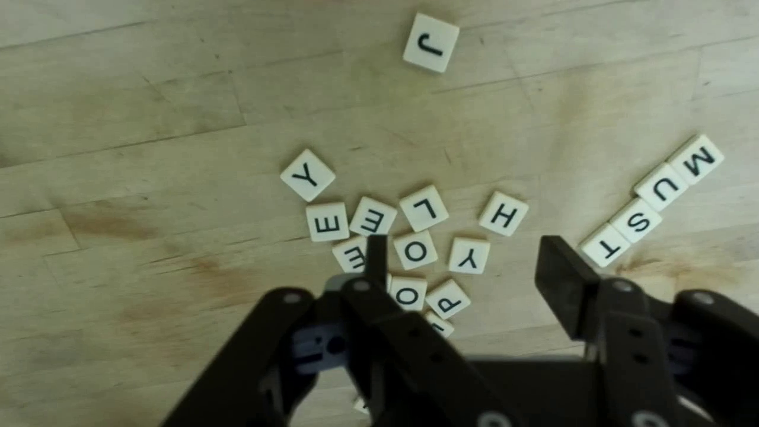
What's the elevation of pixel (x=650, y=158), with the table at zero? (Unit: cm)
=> 0.0 cm
